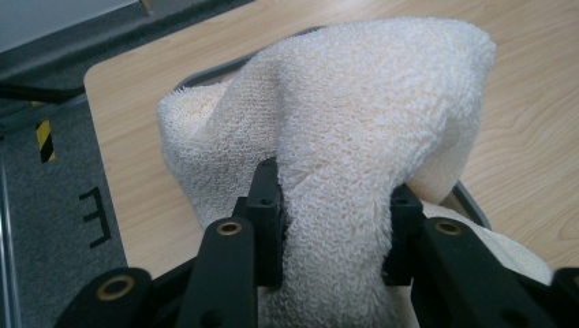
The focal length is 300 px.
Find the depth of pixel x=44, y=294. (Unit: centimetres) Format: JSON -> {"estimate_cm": 91.6}
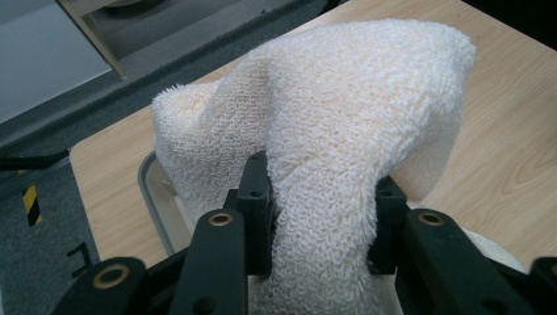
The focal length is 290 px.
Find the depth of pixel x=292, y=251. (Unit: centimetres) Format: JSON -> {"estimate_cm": 7.7}
